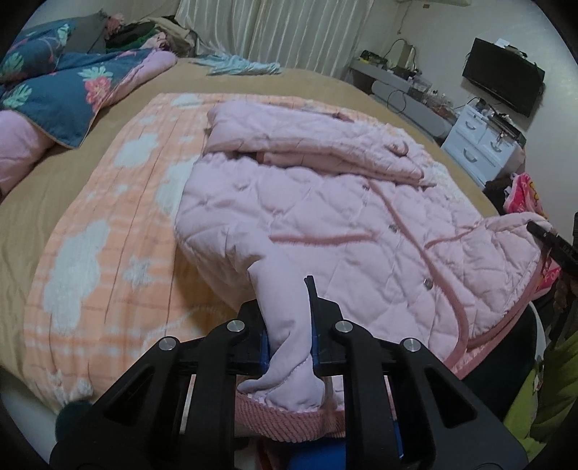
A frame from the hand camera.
### If I'm looking through this camera, how far away is the orange checked blanket at <108, 235>?
about 20.5 cm

### The pink quilted jacket at <325, 217> is how far from the camera?
about 26.9 cm

### How far away does the spot at pixel <411, 133> sit from the point where this was shot?
about 85.8 cm

### Which of the two, the spot at pixel <198, 145> or the spot at pixel <390, 249>, is further from the camera?
the spot at pixel <198, 145>

### From this vantage point, how far off is the spot at pixel <256, 350>?
about 6.6 cm

### The spot at pixel <473, 197>: more than 100 cm from the lens or not?
no

### The spot at pixel <334, 46> and the spot at pixel <127, 229>: which one is nearer to the camera?
the spot at pixel <127, 229>

### What's the as-the-crow-flies distance from the pink quilted jacket at <325, 217> to the orange checked blanket at <108, 235>?
about 27.2 cm

